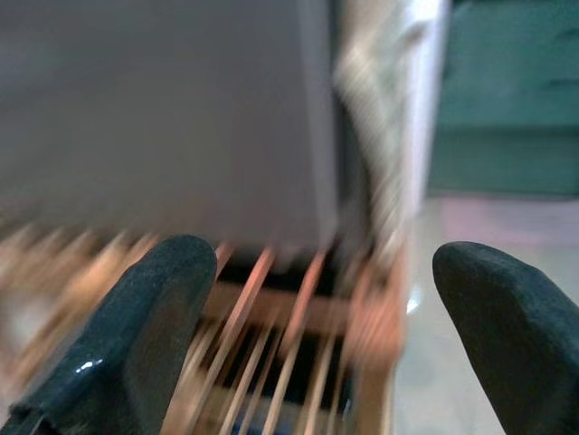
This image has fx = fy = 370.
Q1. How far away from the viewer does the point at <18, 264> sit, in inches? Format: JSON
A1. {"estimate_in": 14.5}

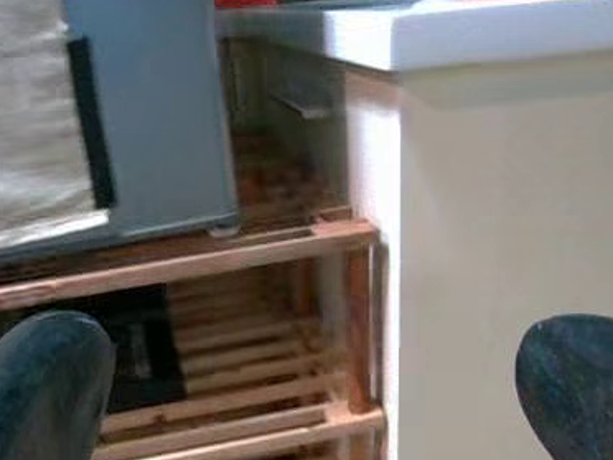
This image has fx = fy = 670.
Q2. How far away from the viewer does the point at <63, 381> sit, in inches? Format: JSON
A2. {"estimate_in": 3.2}

